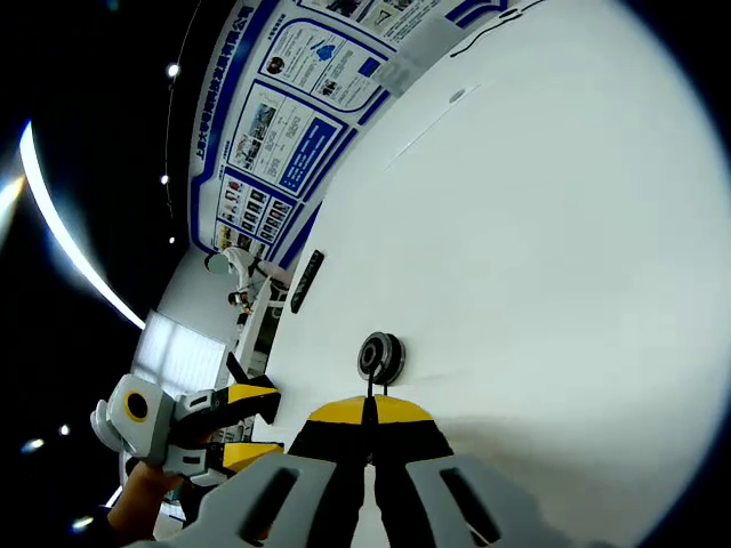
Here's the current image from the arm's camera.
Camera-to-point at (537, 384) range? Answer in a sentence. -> From the lens, the point at (537, 384) is about 3.6 inches away.
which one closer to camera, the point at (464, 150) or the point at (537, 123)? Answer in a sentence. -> Between the point at (537, 123) and the point at (464, 150), the nearer to the camera turns out to be the point at (537, 123).
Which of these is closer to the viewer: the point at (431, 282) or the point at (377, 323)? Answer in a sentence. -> Of the point at (431, 282) and the point at (377, 323), the shallower in depth is the point at (431, 282).
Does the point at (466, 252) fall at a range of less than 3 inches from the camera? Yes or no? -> no
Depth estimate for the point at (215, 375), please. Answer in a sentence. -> The distance between the camera and the point at (215, 375) comes out to 123.7 inches.
